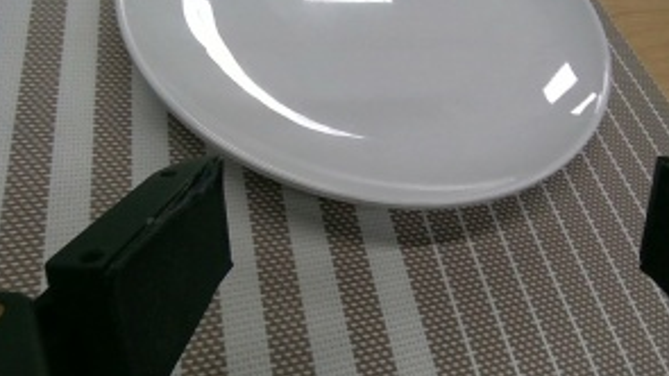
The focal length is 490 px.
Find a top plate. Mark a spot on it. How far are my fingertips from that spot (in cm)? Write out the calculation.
Where the fingertips would meet: pixel (434, 184), depth ~ 11.4 cm
Top plate: pixel (363, 32), depth ~ 21.2 cm
Forward = object depth - fingertip depth = 21.2 - 11.4 = 9.8 cm
Right of the fingertips ~ -2.2 cm
Down from the fingertips ~ -5.9 cm
Distance = sqrt(forward**2 + right**2 + down**2) = sqrt(9.8**2 + (-2.2)**2 + (-5.9)**2) = 11.6 cm
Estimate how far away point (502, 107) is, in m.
0.199
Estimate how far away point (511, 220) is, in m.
0.176
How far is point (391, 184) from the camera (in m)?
0.154
